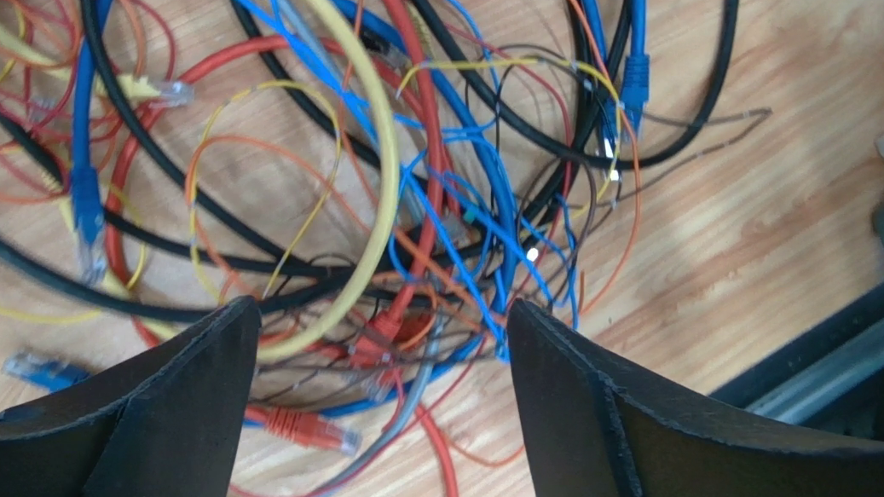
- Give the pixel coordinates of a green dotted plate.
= No green dotted plate in view
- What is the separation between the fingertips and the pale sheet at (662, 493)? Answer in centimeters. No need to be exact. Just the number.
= Not in the image
